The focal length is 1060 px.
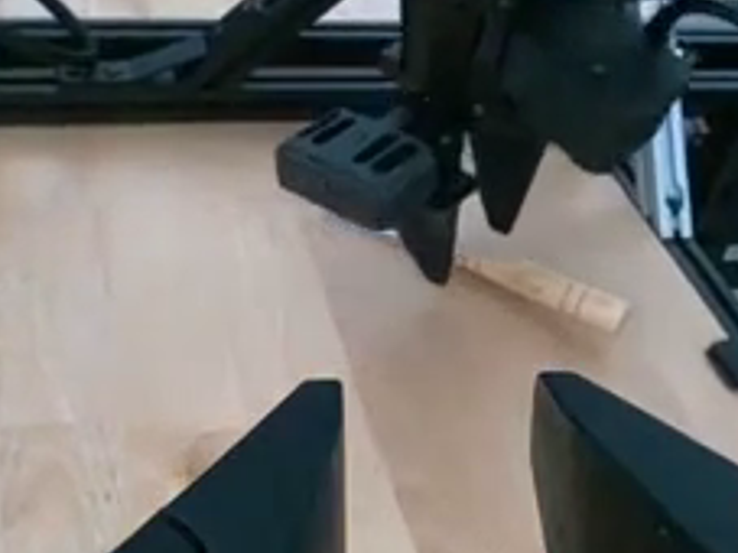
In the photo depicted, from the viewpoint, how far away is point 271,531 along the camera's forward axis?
0.072 meters

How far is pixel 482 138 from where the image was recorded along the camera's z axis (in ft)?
1.442

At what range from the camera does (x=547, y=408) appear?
0.102 m

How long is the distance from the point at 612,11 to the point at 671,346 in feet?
0.548

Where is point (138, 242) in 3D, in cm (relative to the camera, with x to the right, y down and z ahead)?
(-10.4, -1.6, 47.1)

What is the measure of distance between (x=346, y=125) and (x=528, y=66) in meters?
0.072

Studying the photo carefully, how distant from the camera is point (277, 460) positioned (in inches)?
3.30

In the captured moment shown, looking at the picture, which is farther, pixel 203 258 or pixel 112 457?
pixel 203 258

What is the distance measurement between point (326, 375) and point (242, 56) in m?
0.187

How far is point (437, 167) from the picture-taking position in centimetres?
40.6

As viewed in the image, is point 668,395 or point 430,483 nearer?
point 430,483

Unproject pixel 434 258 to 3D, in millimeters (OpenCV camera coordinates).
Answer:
(28, -8, 463)

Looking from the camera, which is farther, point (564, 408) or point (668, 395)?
point (668, 395)

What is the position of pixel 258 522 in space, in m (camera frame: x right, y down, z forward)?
(-0.008, 0.017, 0.073)

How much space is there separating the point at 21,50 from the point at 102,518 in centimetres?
27.5

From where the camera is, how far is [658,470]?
0.270 ft

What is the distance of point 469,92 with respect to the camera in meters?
0.413

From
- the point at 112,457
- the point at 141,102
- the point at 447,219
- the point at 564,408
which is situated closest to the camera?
the point at 564,408

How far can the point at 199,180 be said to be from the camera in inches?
20.11

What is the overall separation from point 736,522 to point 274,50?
19.07 inches

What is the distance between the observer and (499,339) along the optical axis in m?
0.467

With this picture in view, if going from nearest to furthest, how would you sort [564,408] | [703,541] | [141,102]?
[703,541] < [564,408] < [141,102]

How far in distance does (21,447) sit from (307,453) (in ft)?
1.056
